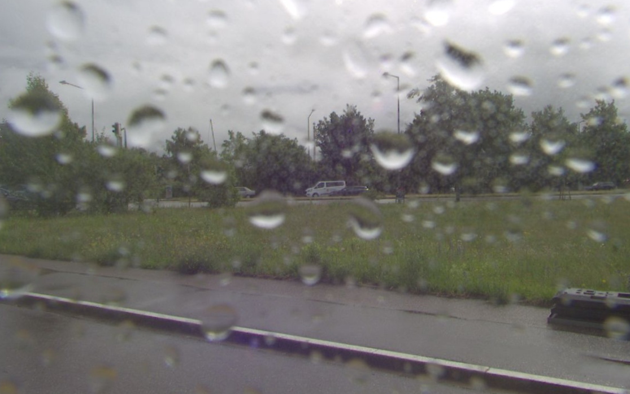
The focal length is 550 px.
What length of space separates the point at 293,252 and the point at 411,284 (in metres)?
3.56

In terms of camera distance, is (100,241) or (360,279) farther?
(100,241)

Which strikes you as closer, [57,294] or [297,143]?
[57,294]

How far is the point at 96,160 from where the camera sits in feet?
79.8

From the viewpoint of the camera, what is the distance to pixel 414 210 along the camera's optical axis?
1147 inches

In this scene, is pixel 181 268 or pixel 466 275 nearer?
pixel 466 275

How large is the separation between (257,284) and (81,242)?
5.38m

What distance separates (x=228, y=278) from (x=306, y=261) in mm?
1256

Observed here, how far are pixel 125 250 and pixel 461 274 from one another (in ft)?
20.7

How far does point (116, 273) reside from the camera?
9.32 m

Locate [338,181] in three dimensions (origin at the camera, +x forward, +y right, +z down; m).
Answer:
(65.07, 2.73, -1.80)

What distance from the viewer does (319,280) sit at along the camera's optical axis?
8.04 meters

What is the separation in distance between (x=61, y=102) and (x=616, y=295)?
80.2 feet

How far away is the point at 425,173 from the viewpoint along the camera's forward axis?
2843 inches

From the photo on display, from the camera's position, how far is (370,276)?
7.98 meters

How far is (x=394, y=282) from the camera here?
757 centimetres

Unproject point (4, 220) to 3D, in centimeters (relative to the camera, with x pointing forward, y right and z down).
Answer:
(1905, -1071, 79)

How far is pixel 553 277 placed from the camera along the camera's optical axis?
768 cm

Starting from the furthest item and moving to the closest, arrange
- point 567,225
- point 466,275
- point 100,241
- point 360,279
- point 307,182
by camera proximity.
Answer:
point 307,182
point 567,225
point 100,241
point 360,279
point 466,275

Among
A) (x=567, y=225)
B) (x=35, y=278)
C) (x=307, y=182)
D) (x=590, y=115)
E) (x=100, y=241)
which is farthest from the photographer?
(x=590, y=115)

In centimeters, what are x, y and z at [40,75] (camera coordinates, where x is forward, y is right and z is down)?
(2414, -1203, -512)

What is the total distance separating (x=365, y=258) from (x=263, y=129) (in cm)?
5848

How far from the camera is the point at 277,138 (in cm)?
6769
